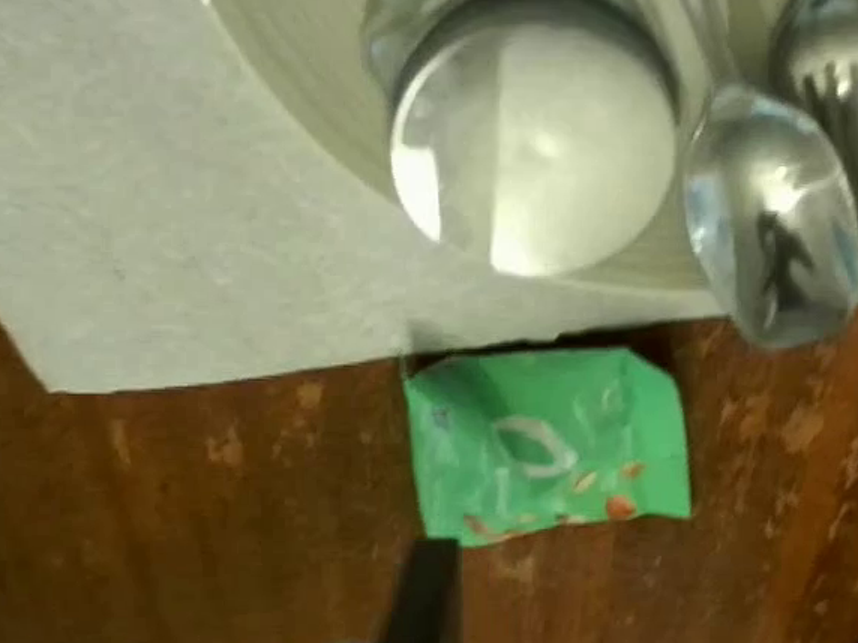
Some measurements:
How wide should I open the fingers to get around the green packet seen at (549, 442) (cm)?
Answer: 8.2 centimetres
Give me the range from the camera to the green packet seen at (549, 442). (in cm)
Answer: 32.6 centimetres
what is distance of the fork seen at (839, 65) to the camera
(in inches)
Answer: 9.3 inches
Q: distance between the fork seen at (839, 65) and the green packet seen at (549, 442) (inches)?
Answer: 5.3 inches
